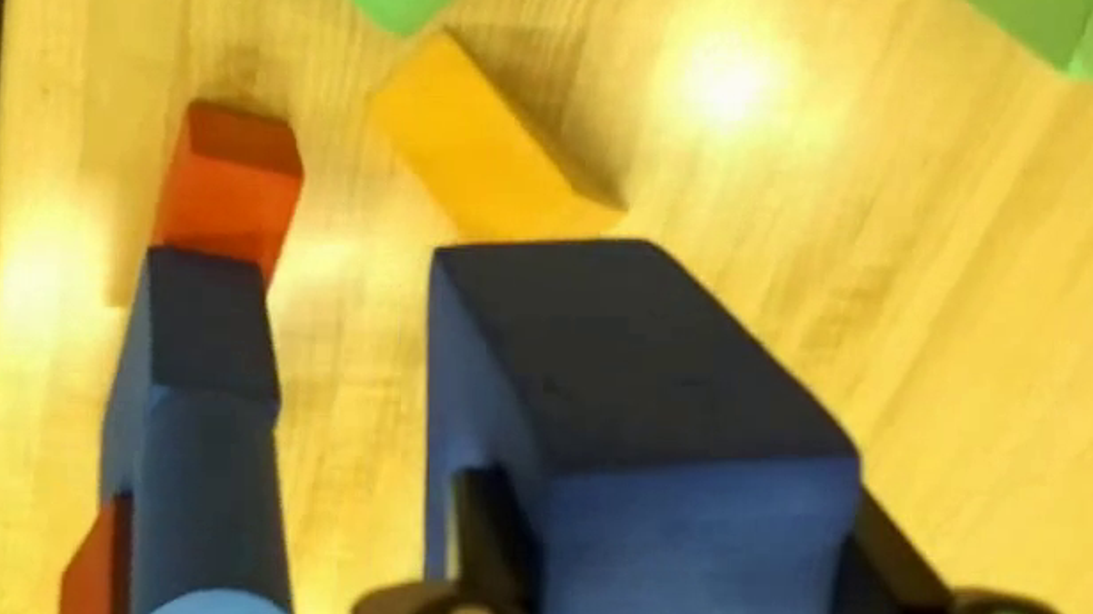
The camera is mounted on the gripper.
how wide the orange arch block at 236,164 is in inches?
=> 1.6 inches
